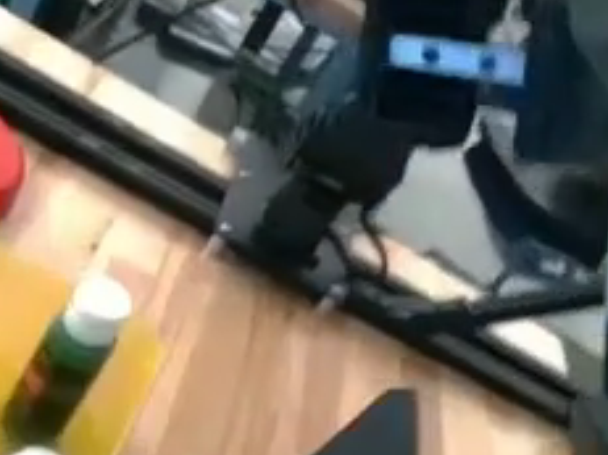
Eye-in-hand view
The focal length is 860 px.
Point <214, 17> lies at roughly 2.899 m from the camera.
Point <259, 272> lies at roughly 0.737 m from the camera.
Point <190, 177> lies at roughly 0.770 m from the camera.
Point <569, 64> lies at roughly 0.260 m from the camera.
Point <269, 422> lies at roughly 0.594 m from the camera.
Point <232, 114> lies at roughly 2.677 m from the camera.
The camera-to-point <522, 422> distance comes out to 0.776 m.
